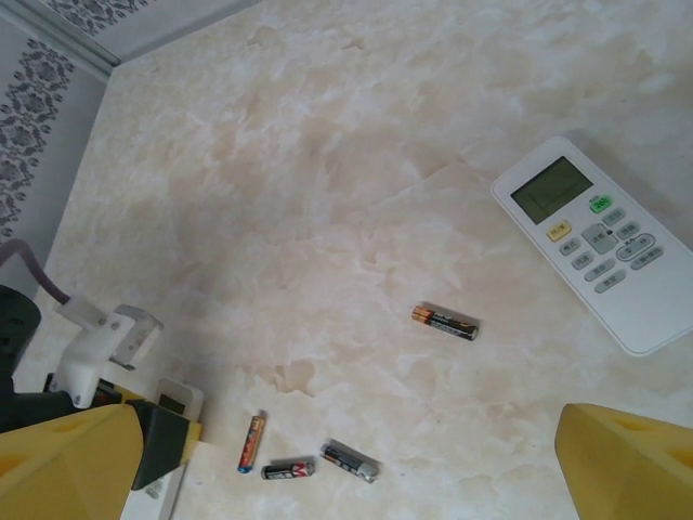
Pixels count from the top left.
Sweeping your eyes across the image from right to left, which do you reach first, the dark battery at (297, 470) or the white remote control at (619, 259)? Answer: The white remote control
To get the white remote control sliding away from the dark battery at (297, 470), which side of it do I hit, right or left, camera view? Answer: Left
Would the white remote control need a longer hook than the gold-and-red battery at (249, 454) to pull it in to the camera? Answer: No
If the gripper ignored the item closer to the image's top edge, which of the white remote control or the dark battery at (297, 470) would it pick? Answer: The dark battery
